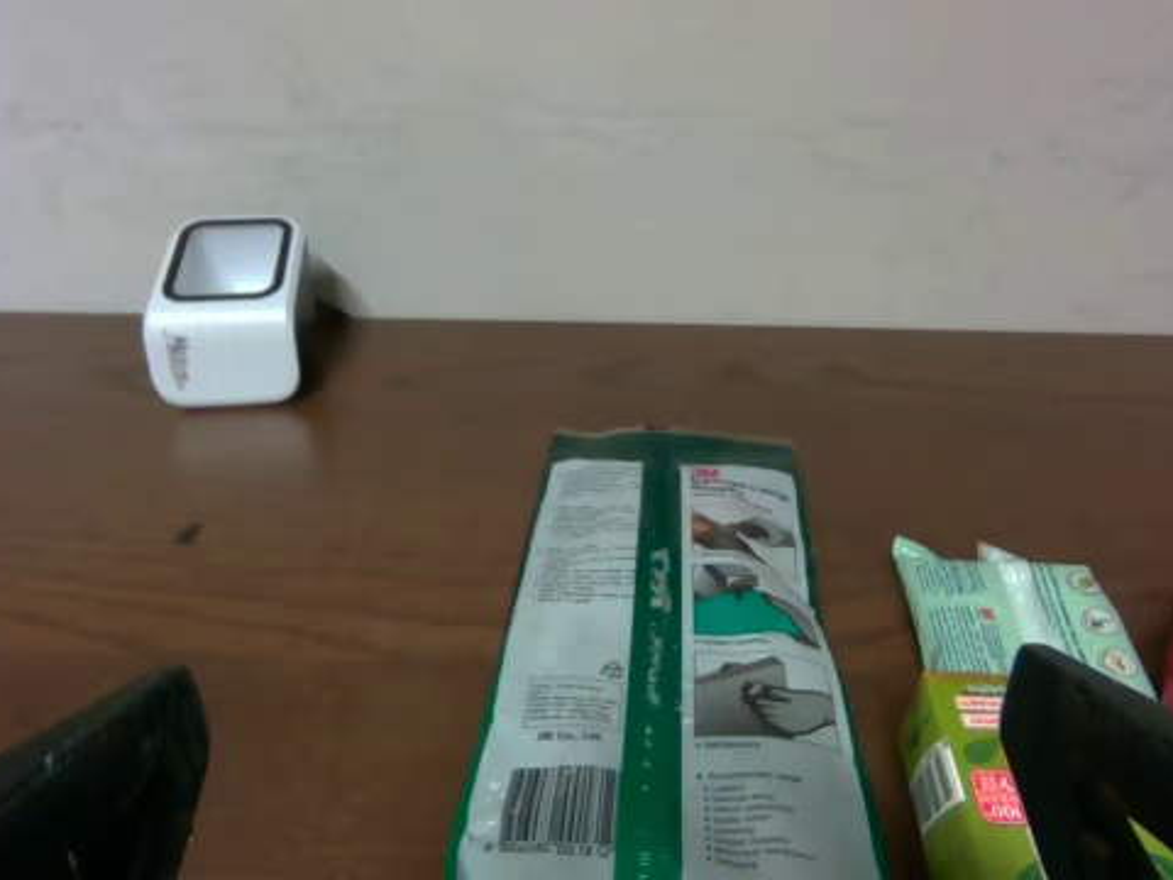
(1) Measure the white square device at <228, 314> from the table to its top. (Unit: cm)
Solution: 8.5
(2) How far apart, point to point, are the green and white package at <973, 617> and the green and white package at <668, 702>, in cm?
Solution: 13.1
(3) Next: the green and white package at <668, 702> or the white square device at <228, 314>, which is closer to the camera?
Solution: green and white package
